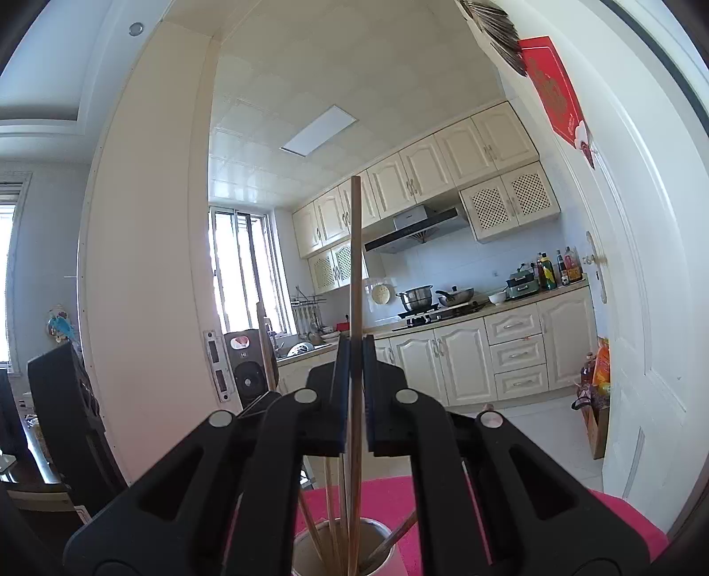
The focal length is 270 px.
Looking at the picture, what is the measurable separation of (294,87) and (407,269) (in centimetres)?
189.2

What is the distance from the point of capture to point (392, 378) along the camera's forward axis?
0.297 ft

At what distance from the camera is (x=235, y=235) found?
2570 millimetres

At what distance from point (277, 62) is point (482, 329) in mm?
2123

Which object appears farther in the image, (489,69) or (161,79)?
(489,69)

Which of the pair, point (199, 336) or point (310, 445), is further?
point (199, 336)

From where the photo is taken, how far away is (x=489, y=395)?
1.71m

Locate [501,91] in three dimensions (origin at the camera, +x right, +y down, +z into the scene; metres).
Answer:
(1.137, -1.425, 1.571)

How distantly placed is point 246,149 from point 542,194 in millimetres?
2264

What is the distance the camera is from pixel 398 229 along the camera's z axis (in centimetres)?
234.4

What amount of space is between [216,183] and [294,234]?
3.724 ft

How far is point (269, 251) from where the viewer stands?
284.8 centimetres

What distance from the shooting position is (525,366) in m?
1.56

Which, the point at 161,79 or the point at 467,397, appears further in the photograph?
the point at 467,397

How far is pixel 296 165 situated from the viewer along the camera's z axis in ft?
7.24

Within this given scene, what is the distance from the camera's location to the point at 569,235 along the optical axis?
156.0cm

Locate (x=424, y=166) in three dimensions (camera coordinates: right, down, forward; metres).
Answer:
(0.572, -0.899, 2.137)
